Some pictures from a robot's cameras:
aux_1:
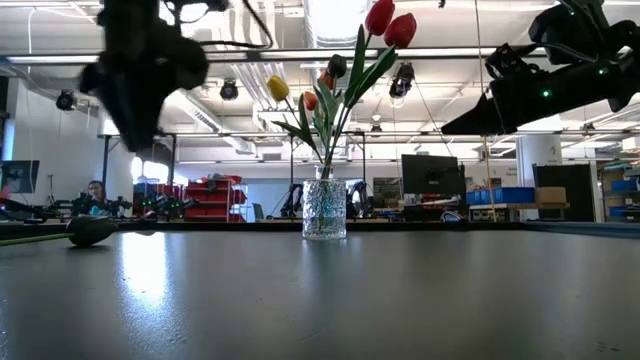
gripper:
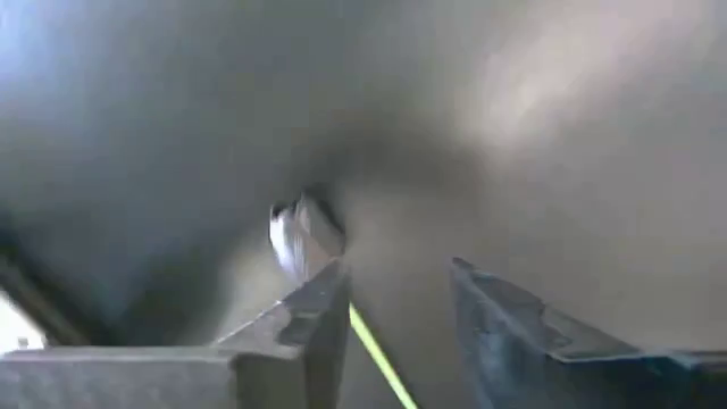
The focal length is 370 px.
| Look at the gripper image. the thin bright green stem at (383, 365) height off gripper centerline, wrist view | 0.125 metres down |
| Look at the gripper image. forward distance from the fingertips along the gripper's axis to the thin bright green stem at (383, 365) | 0.096 metres |
